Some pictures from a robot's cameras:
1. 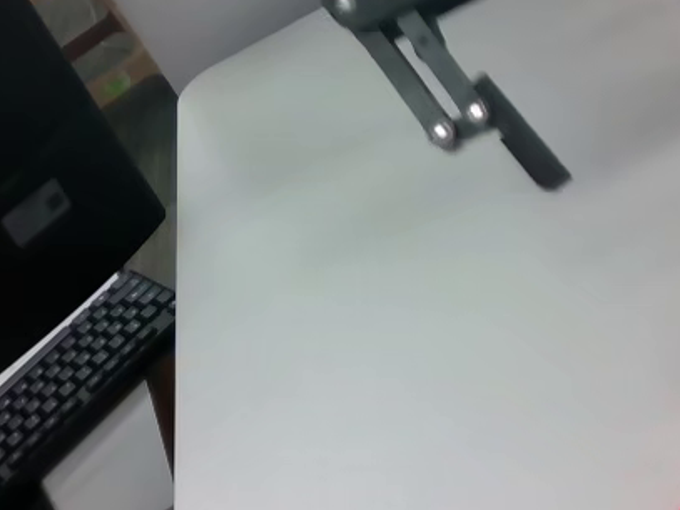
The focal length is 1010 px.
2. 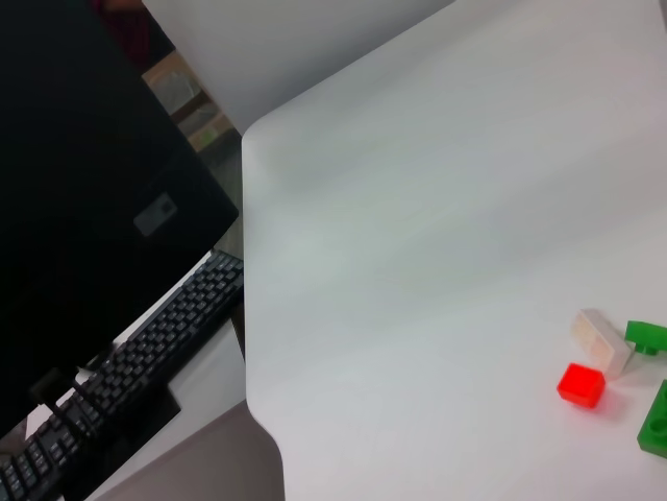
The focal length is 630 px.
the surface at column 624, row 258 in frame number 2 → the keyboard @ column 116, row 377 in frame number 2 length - 675 millimetres
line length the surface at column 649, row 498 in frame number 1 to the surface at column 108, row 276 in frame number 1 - 551 millimetres
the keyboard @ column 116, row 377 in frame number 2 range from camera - 826 millimetres
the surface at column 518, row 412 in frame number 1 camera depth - 378 millimetres
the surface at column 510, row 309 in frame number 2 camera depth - 357 millimetres
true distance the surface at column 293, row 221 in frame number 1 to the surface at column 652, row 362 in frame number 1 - 221 millimetres
